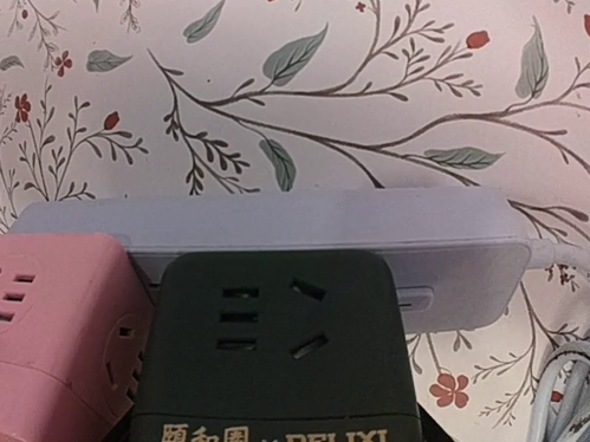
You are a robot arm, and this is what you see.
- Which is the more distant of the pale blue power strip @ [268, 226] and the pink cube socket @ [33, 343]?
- The pale blue power strip sits farther back.
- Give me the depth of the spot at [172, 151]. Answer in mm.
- Its depth is about 173 mm.
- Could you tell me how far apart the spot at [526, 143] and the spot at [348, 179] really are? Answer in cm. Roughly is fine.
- About 7 cm, straight-line.
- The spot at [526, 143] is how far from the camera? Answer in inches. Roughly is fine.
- That's 5 in.
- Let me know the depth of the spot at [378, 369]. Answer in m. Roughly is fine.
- It's roughly 0.07 m from the lens.
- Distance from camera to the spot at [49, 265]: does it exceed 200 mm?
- no
